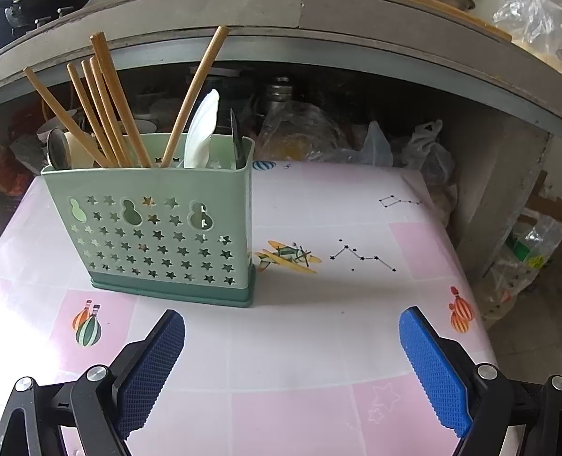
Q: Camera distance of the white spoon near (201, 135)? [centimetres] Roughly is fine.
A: 17 cm
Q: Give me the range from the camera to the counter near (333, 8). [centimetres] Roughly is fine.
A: 26 cm
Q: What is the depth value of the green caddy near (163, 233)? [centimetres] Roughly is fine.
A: 21 cm
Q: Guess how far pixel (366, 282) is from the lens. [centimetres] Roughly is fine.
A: 29 cm
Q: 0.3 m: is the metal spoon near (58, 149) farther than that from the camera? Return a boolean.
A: False
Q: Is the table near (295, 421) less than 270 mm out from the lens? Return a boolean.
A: True
